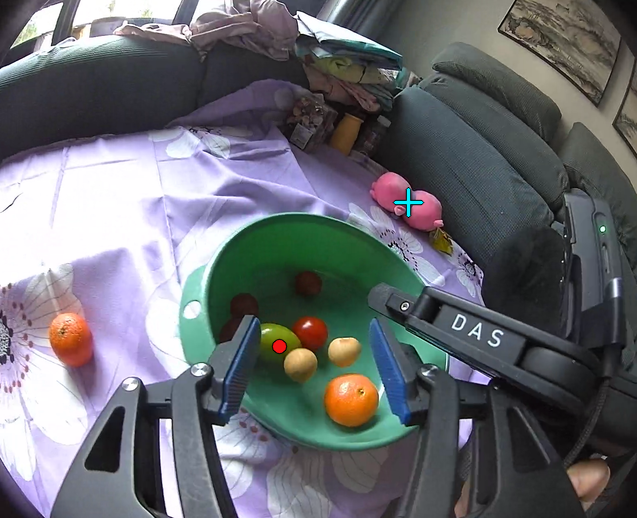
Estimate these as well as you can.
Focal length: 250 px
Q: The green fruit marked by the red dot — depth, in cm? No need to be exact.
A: Approximately 19cm.
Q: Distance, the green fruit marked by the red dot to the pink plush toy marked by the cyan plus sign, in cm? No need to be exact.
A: roughly 44cm
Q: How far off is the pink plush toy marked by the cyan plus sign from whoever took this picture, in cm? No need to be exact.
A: 52cm from the camera.
